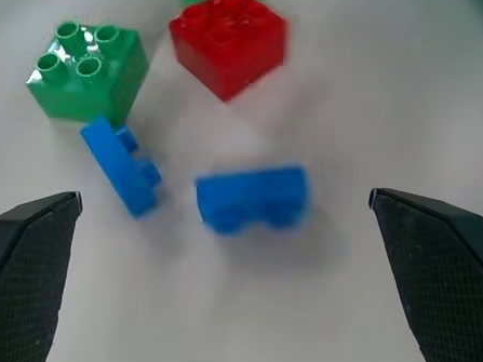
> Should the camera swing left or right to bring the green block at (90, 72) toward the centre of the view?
left
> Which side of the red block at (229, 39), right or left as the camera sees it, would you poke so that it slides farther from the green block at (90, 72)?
left
